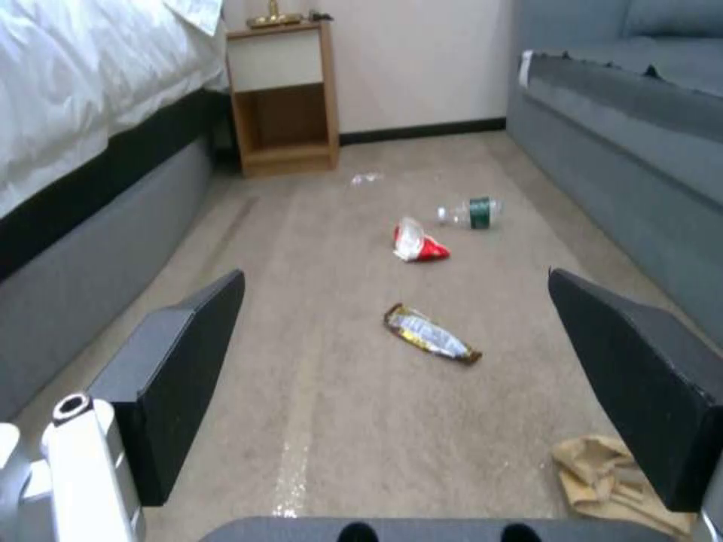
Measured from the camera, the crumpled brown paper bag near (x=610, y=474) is 447 millimetres away.
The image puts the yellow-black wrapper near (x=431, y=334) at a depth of 715 millimetres.
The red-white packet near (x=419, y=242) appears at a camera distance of 957 millimetres.
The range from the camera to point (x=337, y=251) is 1046 millimetres.
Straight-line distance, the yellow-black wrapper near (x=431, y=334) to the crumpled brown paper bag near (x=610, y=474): 332 millimetres.
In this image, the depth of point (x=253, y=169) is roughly 1622 millimetres.
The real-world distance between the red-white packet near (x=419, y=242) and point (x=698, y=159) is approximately 551 millimetres.
